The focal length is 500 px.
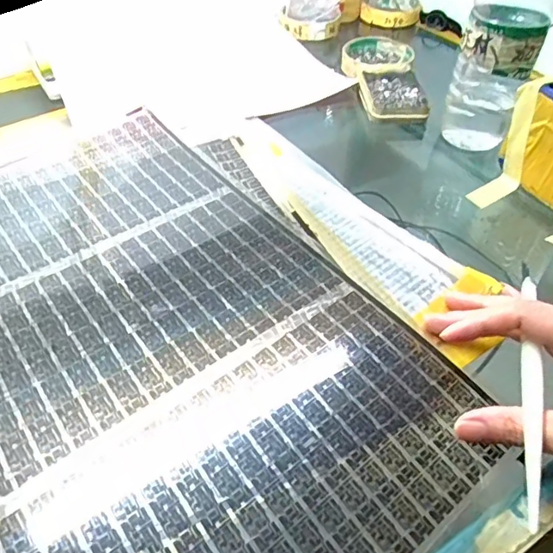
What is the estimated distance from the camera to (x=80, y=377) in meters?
0.292

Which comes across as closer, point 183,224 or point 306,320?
point 306,320

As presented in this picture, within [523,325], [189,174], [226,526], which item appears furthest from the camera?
[189,174]

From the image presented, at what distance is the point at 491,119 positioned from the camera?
48.8cm

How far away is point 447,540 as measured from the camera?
9.54 inches

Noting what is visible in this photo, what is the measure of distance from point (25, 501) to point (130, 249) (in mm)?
180

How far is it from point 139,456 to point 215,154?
0.932 feet

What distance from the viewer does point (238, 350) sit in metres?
0.305

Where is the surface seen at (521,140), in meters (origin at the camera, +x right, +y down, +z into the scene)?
(0.209, -0.116, 0.427)

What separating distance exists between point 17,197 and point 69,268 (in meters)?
0.104

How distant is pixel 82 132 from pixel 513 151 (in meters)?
0.390

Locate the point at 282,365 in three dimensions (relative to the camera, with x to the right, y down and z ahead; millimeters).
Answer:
(3, 53, 299)

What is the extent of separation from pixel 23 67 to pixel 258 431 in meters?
0.545

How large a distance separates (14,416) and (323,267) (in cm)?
21.1

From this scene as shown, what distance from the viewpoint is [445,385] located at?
0.970 ft

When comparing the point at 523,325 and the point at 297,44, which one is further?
the point at 297,44

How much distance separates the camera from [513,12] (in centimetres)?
44.9

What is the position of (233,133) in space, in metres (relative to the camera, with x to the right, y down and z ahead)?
(-0.041, -0.136, 0.481)

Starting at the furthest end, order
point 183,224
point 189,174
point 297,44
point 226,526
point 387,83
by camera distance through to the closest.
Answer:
point 297,44, point 387,83, point 189,174, point 183,224, point 226,526

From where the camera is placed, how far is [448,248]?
0.639m

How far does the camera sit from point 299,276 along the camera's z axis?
35.2 cm

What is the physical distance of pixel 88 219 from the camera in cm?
39.4

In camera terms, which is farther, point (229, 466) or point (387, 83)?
point (387, 83)
